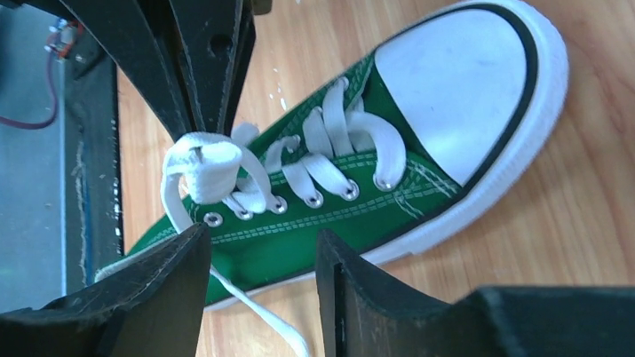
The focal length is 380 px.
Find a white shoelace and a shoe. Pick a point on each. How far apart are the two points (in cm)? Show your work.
White shoelace: pixel (206, 158), depth: about 13.4 cm
Shoe: pixel (399, 152), depth: about 15.1 cm
Difference across the image: about 7.3 cm
Depth difference = 15.1 - 13.4 = 1.7 cm
Distance = sqrt(difference across the image^2 + depth difference^2) = sqrt(7.3^2 + 1.7^2) = 7.5 cm
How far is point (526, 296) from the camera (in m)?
0.034
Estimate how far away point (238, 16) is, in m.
0.111
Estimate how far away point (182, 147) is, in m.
0.136
